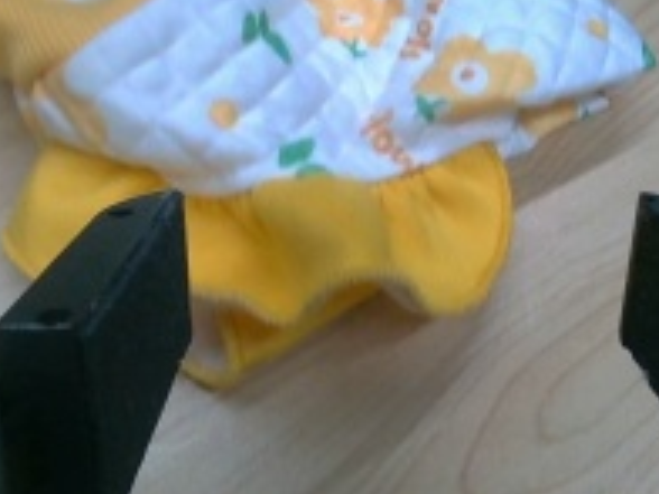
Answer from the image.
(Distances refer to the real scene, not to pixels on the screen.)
distance from the point at (563, 250) to the point at (341, 85)?
Answer:
2.7 in
Locate the garment with one point. Write N/A for anything that's not in the picture.
Answer:
(368, 35)
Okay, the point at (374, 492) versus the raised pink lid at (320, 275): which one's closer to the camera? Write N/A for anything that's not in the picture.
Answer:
N/A
